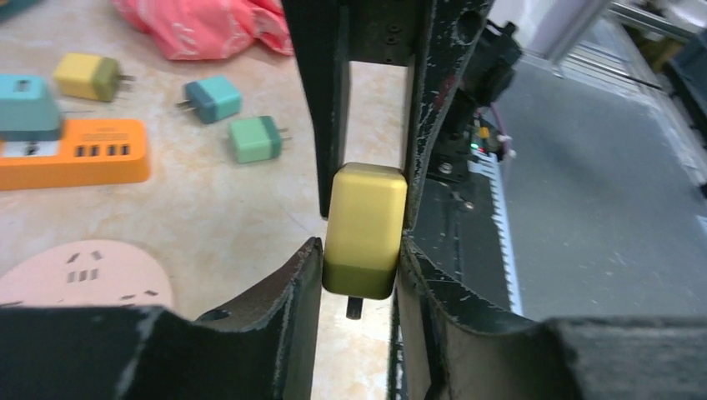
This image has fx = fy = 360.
Which side of centre would the orange power strip appear on in a copy of this photo wrongly mirrored left-to-right once, right or left? Answer in JSON.
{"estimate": "right"}
From which side should air be blown at the orange power strip to move it away from the photo's middle, left or right? Answer in JSON.
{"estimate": "right"}
Is a small rightward camera yaw a good way to centre the teal plug? Answer in JSON.
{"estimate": "no"}
Should the camera pan right to bring the teal plug to the centre of the shot? Answer in JSON.
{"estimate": "no"}
